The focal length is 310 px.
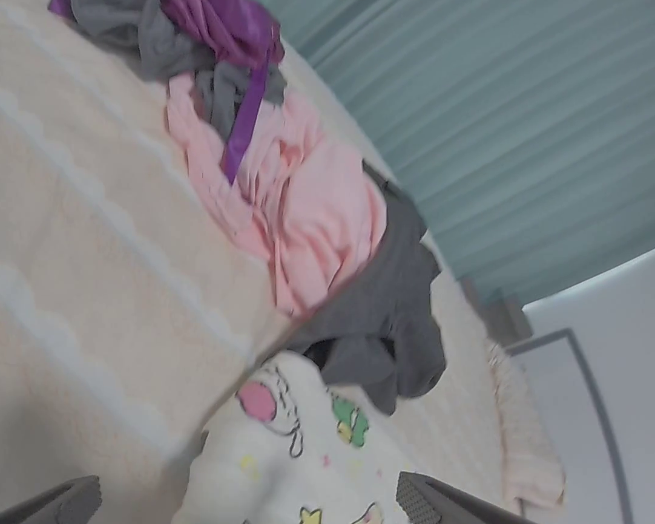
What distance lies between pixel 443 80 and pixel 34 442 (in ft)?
5.451

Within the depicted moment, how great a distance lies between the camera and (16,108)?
127 millimetres

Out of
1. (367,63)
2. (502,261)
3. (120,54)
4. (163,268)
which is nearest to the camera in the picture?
(163,268)

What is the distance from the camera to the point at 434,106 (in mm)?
1399

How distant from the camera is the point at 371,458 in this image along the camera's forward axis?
19.0 cm

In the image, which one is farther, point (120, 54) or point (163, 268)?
point (120, 54)

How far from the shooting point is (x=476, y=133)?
1.431 metres

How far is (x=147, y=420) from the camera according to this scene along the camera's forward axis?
114mm

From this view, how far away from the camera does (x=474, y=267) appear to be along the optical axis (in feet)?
5.981

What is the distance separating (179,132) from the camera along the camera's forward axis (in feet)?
0.784

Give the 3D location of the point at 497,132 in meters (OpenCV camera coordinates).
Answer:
(0.797, -0.613, 1.409)

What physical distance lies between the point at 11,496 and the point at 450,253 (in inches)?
75.21

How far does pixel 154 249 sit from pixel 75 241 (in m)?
0.048

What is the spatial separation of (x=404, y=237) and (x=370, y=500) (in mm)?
253

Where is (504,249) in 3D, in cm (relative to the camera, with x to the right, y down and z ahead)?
(98.8, -9.8, 172.2)

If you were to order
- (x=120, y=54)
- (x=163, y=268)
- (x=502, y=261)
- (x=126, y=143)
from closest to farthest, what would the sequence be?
(x=163, y=268) < (x=126, y=143) < (x=120, y=54) < (x=502, y=261)

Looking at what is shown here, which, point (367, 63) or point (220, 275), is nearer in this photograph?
point (220, 275)

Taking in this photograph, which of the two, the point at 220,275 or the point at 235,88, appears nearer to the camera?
the point at 220,275

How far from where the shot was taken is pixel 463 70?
1.299 metres

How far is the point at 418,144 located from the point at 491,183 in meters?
0.406

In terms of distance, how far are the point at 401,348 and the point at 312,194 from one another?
6.64 inches

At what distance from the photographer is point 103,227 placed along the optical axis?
0.477 feet

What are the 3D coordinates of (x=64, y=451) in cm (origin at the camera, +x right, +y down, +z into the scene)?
(-9.9, 7.0, 7.7)
